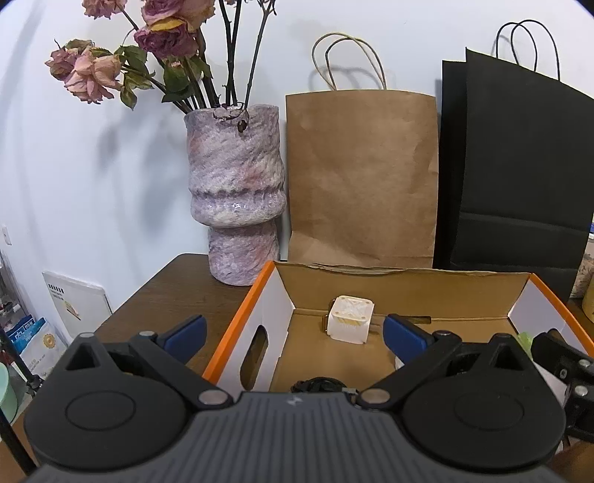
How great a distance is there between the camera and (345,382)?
0.229 m

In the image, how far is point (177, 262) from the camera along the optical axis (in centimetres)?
45.2

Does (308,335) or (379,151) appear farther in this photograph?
(379,151)

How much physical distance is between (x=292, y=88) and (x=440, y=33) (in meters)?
0.249

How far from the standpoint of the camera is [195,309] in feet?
1.095

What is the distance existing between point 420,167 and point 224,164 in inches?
9.45

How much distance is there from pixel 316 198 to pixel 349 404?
328mm

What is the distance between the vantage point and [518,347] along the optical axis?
0.077 meters

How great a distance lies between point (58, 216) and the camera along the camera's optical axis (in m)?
0.577

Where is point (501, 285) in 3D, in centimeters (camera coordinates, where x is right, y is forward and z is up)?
(24.5, 26.3, -4.4)

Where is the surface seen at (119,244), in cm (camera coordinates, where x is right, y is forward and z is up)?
(-41.5, 55.8, 0.8)

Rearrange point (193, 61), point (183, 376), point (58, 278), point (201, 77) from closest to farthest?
point (183, 376), point (193, 61), point (201, 77), point (58, 278)

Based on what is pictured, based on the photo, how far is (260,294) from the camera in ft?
0.829

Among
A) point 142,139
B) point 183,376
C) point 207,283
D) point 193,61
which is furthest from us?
point 142,139

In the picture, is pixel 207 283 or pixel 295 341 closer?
pixel 295 341

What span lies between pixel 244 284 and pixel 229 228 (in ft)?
0.266

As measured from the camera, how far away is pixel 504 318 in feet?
0.914

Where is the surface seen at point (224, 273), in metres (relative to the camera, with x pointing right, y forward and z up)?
(-0.099, 0.378, -0.035)

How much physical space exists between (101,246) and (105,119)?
12.33 inches

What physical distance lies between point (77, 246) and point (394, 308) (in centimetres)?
79.2

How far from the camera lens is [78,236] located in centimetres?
58.5

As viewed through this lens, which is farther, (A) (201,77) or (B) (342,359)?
(A) (201,77)

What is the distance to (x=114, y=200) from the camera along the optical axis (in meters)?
0.511
